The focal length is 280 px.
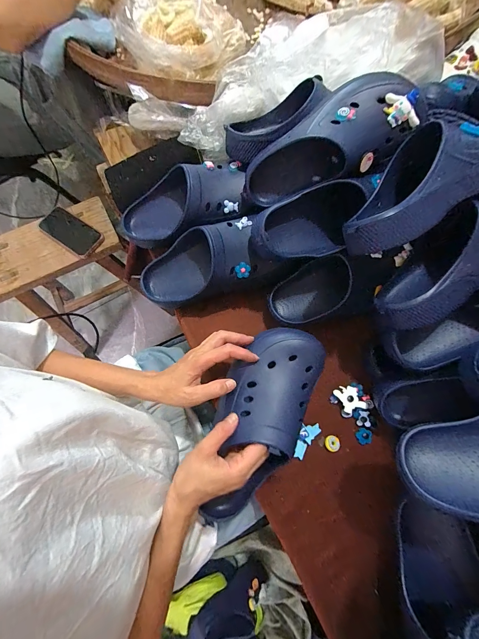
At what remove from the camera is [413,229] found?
0.306 meters

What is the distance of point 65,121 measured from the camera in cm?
81.8

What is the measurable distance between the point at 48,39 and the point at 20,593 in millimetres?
940

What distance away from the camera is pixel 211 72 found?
0.615 m

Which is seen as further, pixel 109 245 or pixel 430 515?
pixel 109 245

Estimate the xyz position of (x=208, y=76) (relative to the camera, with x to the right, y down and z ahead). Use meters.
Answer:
(-0.067, -0.530, 0.619)

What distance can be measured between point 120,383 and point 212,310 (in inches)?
8.43

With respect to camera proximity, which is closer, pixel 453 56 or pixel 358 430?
pixel 358 430

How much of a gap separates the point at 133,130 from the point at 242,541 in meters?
1.142

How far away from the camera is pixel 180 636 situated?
0.777 m

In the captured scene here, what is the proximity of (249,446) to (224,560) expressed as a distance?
0.771 meters

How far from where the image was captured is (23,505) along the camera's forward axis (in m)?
0.172

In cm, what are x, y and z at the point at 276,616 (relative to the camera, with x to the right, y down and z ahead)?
(11.0, 87.8, 83.9)

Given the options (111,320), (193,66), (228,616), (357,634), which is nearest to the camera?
(357,634)

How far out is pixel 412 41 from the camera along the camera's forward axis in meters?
0.445

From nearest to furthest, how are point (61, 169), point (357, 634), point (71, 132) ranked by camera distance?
point (357, 634), point (71, 132), point (61, 169)

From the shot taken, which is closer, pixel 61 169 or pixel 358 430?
pixel 358 430

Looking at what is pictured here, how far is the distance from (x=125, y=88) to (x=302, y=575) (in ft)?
3.131

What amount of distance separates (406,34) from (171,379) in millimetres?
629

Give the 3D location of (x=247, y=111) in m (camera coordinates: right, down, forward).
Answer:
(0.014, -0.361, 0.492)

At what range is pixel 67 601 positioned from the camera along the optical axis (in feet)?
0.586

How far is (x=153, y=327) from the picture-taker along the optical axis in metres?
1.221

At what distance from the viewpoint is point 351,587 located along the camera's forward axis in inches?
16.04
